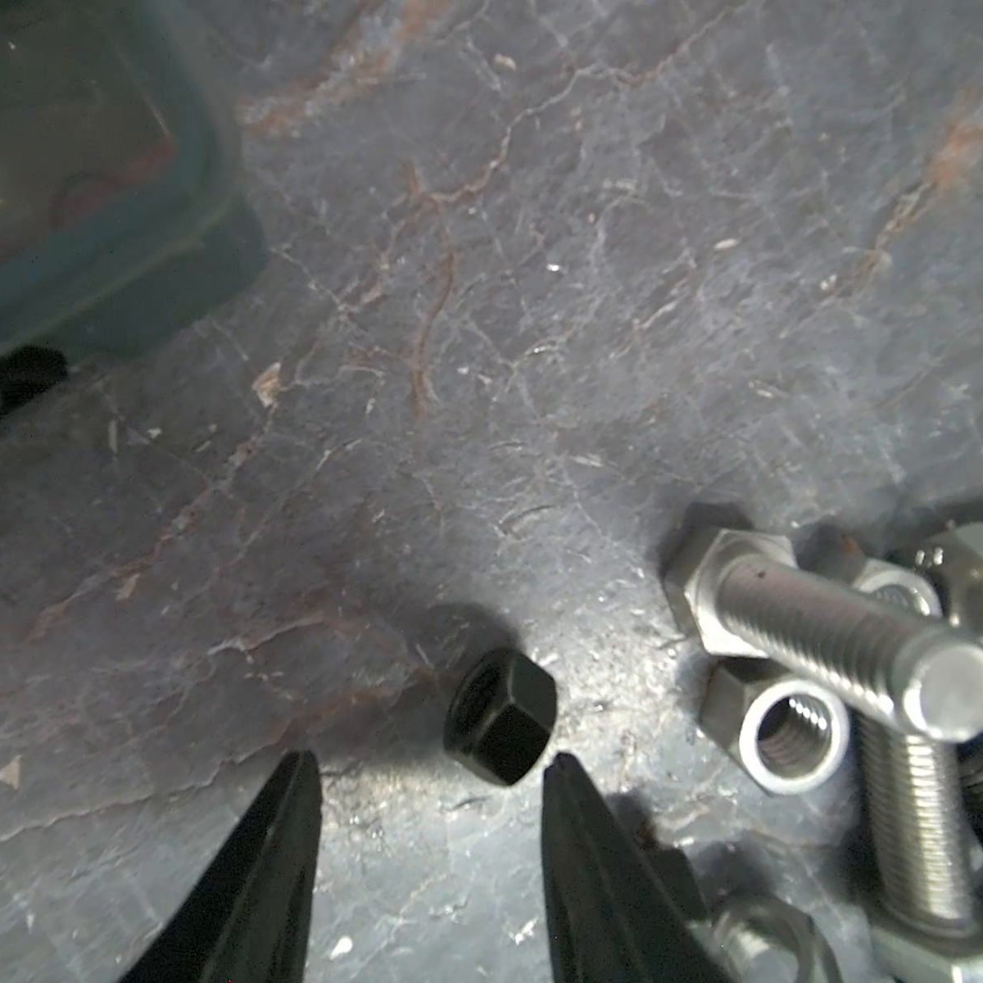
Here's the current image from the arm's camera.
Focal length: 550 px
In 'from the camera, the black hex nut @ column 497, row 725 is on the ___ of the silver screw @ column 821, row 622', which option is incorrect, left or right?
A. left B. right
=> B.
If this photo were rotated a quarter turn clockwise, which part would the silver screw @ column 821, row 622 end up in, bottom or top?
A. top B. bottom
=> B.
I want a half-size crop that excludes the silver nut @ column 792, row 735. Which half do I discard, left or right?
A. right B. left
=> A.
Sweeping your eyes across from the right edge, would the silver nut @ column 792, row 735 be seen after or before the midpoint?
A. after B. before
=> B.
